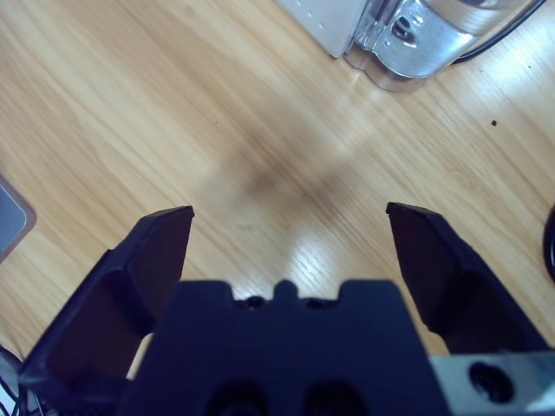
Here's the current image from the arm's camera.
Of the point at 529,204 and the point at 462,321, which is a longer way from the camera?

the point at 529,204

Camera distance of the point at 424,85?

21.6 cm

Give the depth of the point at 212,191 relative to the camera.

21.5 cm

I'd like the distance from the camera to the point at 46,74.

20.7 cm

distance camera the point at 215,156

21.4 cm

Need depth of the point at 320,204 from the camera.

21.9 cm

